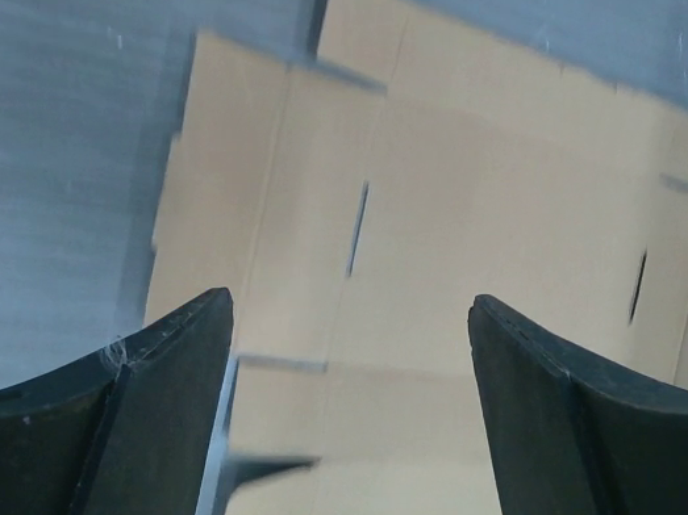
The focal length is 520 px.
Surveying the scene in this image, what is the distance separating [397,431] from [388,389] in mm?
32

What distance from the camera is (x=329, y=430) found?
342 mm

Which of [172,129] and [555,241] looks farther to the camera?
[555,241]

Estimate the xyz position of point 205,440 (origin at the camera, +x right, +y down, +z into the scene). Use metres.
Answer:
(-0.034, 0.045, 0.128)

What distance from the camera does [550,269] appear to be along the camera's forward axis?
38.9 cm

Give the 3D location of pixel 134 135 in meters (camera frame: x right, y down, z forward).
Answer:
(-0.115, -0.067, 0.282)

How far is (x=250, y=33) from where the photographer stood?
296 mm

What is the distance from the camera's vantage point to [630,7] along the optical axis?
0.387 meters

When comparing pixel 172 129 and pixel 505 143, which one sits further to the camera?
pixel 505 143

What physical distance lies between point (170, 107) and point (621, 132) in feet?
1.105

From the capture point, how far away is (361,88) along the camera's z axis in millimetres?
322

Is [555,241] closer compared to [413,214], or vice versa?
[413,214]

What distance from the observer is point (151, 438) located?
0.094m

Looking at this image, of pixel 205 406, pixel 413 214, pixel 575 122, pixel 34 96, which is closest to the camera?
pixel 205 406

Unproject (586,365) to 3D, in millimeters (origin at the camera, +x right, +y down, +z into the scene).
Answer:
(43, 19, 90)

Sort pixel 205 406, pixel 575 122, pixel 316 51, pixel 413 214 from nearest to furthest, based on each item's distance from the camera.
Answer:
1. pixel 205 406
2. pixel 316 51
3. pixel 413 214
4. pixel 575 122

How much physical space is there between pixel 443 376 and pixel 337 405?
0.264ft

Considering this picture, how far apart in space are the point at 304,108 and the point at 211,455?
8.61 inches

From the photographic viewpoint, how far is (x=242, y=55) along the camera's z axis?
29.6cm

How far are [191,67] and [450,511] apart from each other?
0.351 metres

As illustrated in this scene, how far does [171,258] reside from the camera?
296mm

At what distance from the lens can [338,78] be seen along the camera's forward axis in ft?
1.038

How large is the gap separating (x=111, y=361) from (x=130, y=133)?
221 mm
